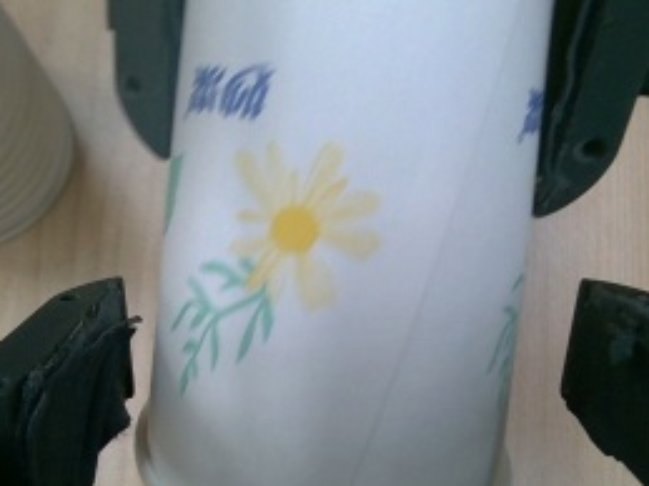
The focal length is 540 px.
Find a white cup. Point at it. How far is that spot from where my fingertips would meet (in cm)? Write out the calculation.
Where the fingertips would meet: pixel (342, 331), depth ≈ 11.2 cm
White cup: pixel (362, 106), depth ≈ 5.7 cm
Ahead = object depth - fingertip depth = 5.7 - 11.2 = -5.5 cm
Right of the fingertips ≈ -0.3 cm
Down from the fingertips ≈ -2.7 cm
Total distance = √(ahead² + right² + down²) = √((-5.5)² + (-0.3)² + (-2.7)²) = 6.1 cm
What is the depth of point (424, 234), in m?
0.06
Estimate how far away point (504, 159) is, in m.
0.06
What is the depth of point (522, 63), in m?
0.06
